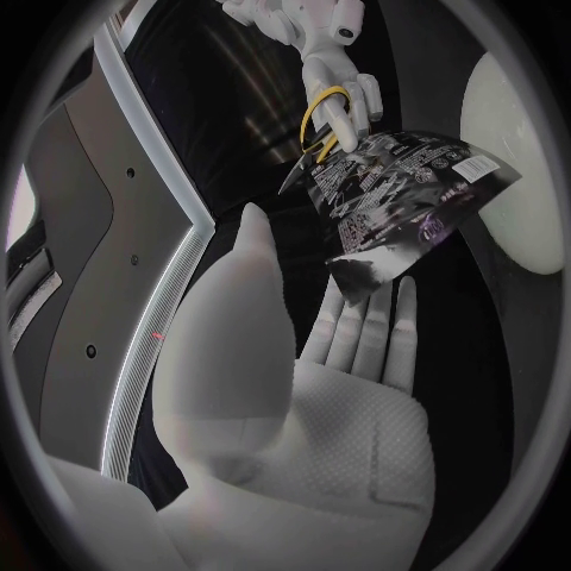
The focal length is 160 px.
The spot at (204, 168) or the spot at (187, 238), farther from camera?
Checking the spot at (204, 168) against the spot at (187, 238), the farther from the camera turns out to be the spot at (187, 238).
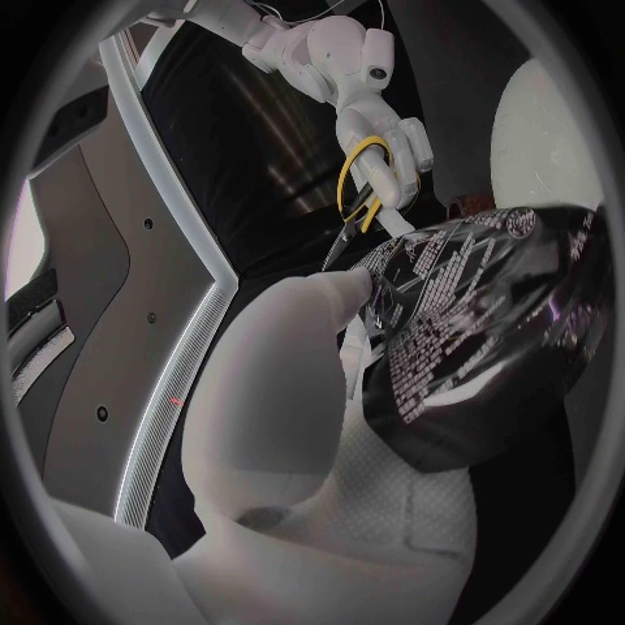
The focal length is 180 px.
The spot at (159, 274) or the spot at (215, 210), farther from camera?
Checking the spot at (159, 274) against the spot at (215, 210), the farther from the camera turns out to be the spot at (215, 210).
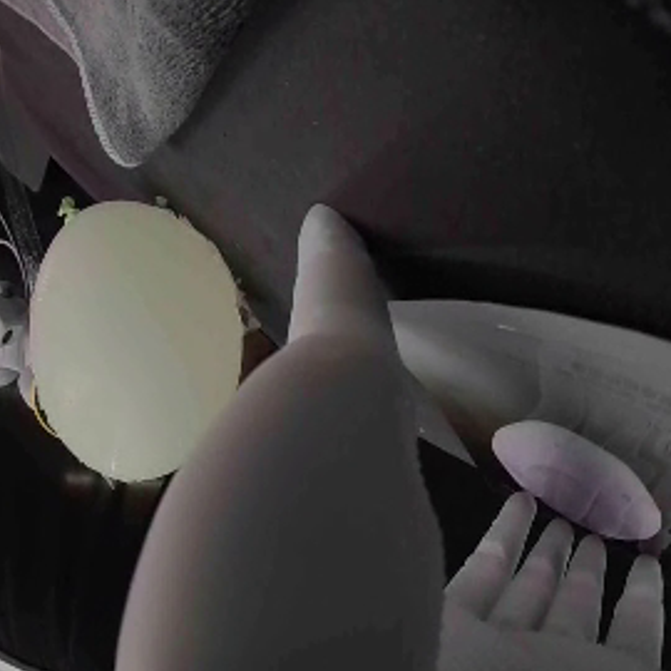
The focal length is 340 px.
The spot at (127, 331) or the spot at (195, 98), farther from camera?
Checking the spot at (127, 331) against the spot at (195, 98), the farther from the camera turns out to be the spot at (127, 331).
